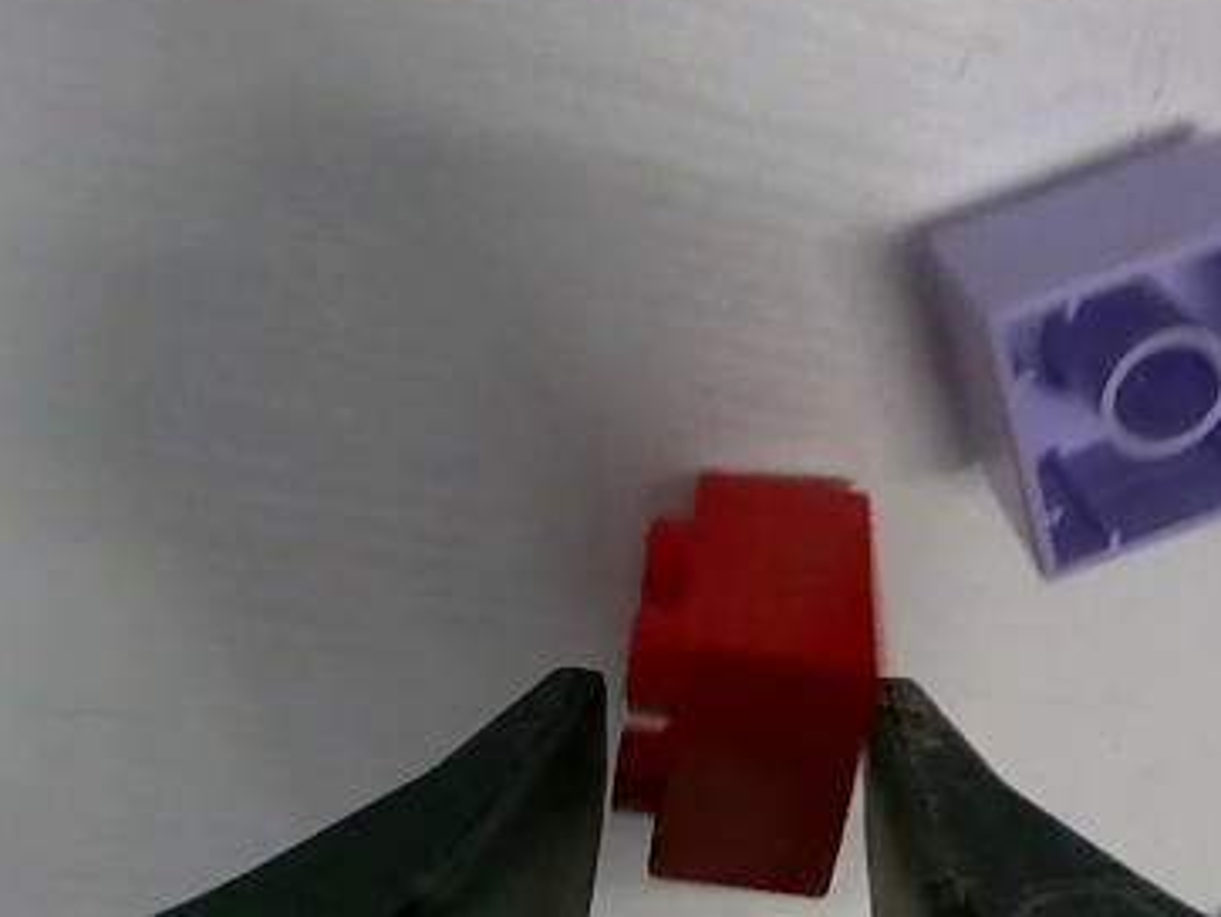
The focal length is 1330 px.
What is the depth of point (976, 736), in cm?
17.8
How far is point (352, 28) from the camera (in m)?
0.114
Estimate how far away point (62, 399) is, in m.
0.128
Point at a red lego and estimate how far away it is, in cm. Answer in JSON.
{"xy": [753, 642], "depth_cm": 12.6}
